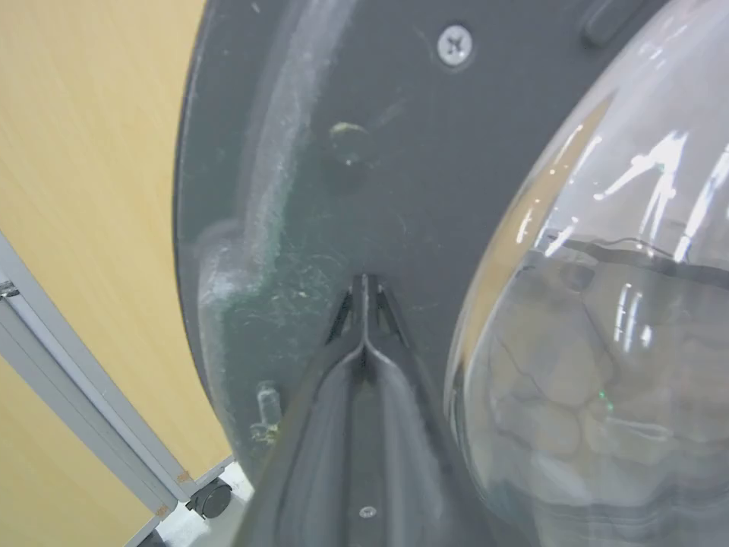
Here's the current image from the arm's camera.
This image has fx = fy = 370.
**What depth does the camera see the grey metal bar at <4, 309> at?**
The camera depth at the grey metal bar at <4, 309> is 335 mm.

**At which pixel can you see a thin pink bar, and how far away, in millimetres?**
This image doesn't seem to have a thin pink bar in it.

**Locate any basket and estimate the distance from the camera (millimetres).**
I'd need a view that shows the basket, and this one doesn't.

**Is it the case that the spot at pixel <105, 136> is closer to the camera than the spot at pixel <12, 426>? Answer yes or no.**
yes

